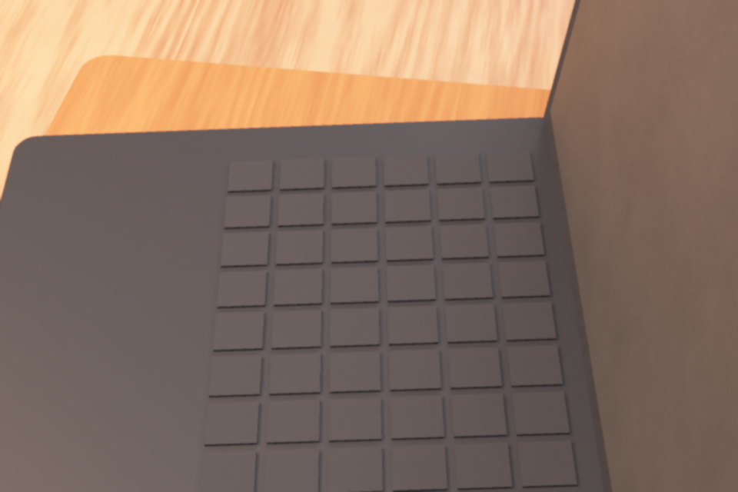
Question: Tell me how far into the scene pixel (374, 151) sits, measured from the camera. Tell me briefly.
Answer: Roughly 0.515 metres from the viewpoint.

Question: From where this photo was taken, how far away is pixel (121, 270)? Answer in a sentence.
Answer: The camera is 0.476 metres from pixel (121, 270).

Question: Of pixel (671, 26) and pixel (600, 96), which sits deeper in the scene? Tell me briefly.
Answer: Pixel (600, 96).

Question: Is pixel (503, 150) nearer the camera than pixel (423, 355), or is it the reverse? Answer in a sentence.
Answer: That would be pixel (423, 355).

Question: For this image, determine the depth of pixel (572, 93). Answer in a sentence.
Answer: It's about 0.481 metres away.

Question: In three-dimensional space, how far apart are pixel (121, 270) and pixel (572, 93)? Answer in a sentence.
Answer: That's roughly 0.168 metres.

